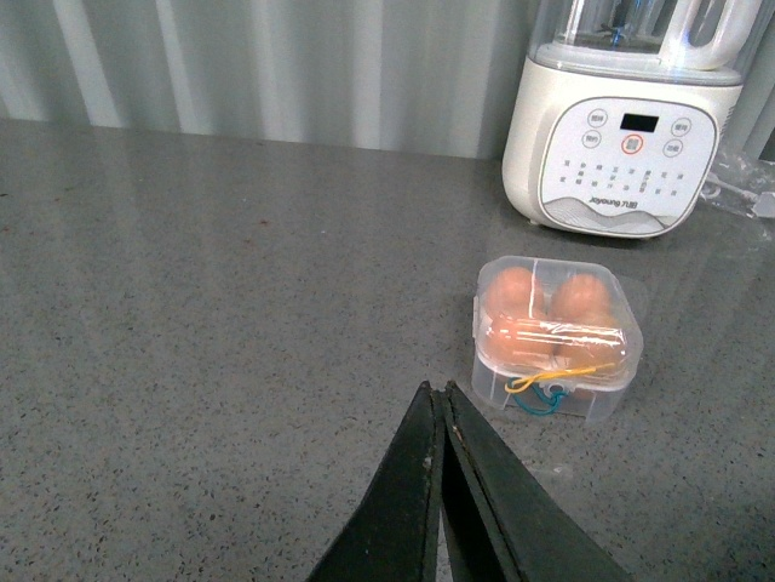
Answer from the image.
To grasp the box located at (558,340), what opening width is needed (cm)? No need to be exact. 10 cm
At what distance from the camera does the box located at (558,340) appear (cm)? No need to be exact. 29 cm
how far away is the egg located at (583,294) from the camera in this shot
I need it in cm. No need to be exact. 33 cm
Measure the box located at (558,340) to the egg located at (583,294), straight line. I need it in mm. 54 mm
